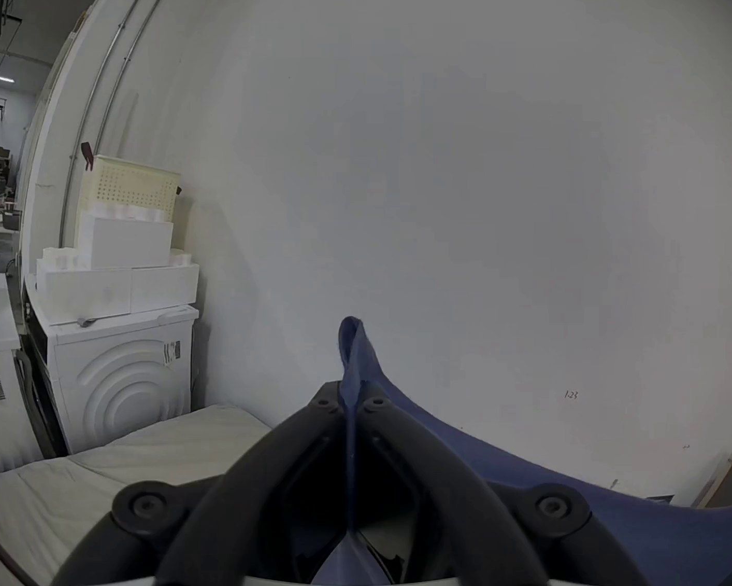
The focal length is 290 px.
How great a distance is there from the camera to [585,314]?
631 millimetres

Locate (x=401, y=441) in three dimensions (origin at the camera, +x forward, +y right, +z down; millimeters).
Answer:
(77, 10, 42)

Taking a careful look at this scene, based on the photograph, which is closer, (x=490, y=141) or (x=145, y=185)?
(x=490, y=141)

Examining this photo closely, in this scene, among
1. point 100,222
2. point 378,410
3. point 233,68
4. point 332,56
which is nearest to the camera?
point 378,410

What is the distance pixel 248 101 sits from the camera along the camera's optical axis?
94.3cm

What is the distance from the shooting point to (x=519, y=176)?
656 mm

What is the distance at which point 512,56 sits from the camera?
1.953 feet

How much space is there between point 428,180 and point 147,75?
162.9cm

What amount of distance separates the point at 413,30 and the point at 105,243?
45.73 inches

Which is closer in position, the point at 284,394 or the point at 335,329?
the point at 335,329

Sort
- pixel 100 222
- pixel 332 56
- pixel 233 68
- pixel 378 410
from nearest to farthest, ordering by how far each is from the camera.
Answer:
pixel 378 410 < pixel 100 222 < pixel 332 56 < pixel 233 68

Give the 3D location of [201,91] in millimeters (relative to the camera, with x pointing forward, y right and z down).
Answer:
(1047, -805, -967)

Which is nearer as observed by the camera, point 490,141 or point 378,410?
point 378,410

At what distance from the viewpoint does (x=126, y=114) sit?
0.994 meters

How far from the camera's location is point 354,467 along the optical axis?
0.289 ft

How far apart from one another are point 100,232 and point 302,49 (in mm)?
957

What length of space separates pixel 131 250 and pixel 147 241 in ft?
0.212

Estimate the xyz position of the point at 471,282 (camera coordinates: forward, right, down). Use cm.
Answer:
(73.5, 27.3, -2.3)

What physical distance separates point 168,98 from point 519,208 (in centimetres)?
182.5

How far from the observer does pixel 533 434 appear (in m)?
0.697

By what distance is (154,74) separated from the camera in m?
1.019

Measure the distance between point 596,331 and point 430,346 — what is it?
1.505ft

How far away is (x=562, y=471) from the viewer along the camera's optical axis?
664 millimetres
